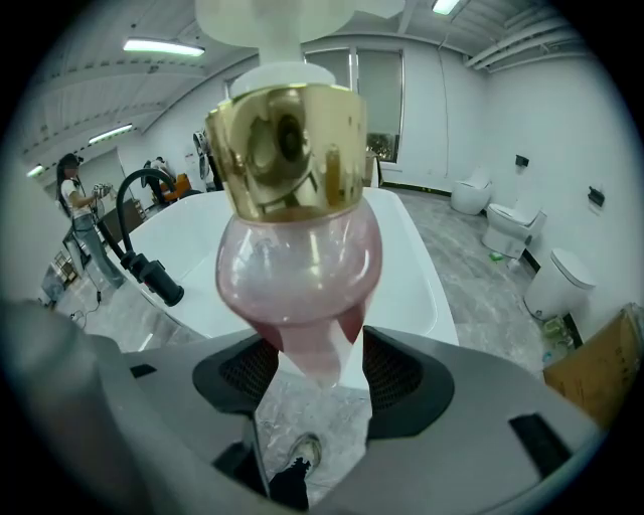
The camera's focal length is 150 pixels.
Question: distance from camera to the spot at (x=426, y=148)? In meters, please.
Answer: 1.893 m

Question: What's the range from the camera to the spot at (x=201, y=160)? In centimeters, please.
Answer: 183.7 cm

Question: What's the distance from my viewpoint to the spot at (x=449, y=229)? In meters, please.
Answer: 1.374 m

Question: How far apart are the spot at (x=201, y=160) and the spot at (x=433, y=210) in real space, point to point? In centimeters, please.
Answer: 357.6 cm

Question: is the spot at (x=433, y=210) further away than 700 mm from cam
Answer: Yes

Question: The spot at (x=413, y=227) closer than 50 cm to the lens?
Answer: Yes

